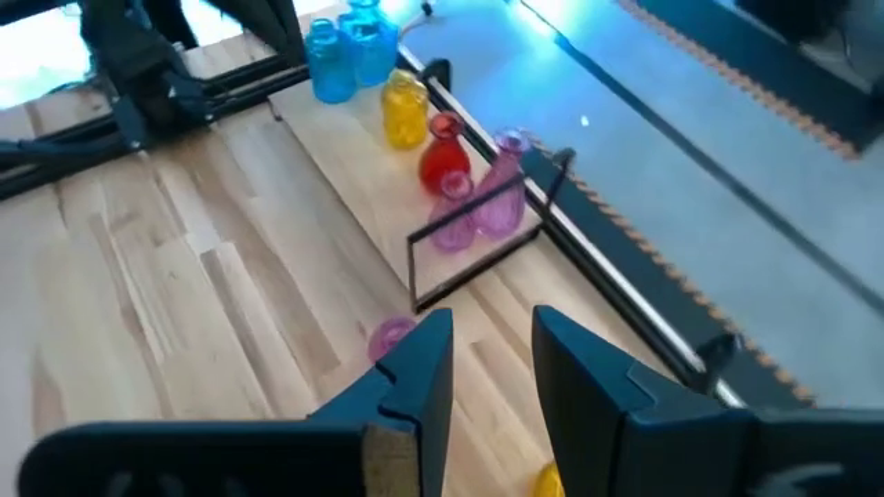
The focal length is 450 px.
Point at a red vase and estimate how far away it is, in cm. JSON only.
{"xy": [444, 159], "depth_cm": 55.1}
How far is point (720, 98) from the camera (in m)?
2.076
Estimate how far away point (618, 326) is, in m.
0.561
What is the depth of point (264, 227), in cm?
60.7
